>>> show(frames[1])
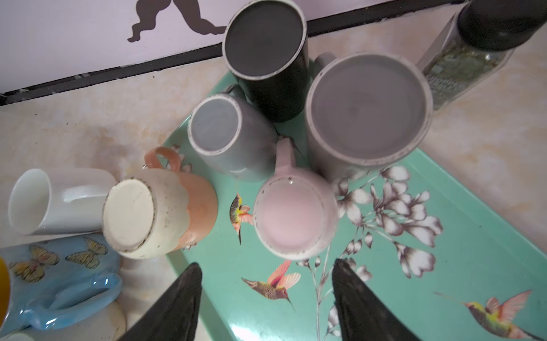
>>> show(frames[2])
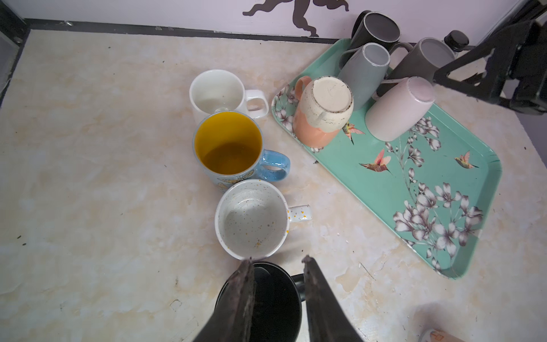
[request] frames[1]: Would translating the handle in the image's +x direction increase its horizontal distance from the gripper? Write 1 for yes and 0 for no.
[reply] 0
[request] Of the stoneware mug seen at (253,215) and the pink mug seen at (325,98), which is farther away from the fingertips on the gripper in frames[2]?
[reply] the pink mug
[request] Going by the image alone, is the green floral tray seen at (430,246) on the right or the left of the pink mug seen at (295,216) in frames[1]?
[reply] right
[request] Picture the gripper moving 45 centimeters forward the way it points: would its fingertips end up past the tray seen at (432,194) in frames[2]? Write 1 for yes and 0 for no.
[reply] 1
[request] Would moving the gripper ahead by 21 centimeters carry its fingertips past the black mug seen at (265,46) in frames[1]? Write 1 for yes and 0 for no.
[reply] 1
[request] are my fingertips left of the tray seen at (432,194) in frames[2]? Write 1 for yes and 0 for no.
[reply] 1
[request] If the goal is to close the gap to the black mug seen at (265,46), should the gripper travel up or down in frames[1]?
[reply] up
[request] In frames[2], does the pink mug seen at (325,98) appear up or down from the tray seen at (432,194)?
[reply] up
